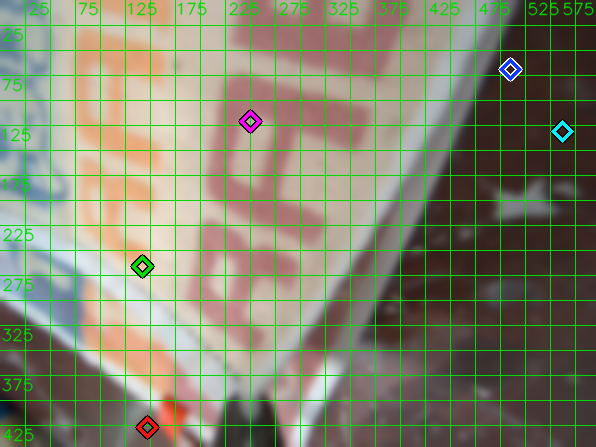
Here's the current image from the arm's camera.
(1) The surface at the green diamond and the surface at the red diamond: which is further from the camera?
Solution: The surface at the red diamond
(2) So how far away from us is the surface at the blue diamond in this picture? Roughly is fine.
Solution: 3 inches
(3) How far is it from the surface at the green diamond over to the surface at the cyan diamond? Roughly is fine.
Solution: 5 inches
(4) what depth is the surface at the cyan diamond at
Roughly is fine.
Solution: 3 inches
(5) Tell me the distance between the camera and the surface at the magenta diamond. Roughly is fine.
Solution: 3 inches
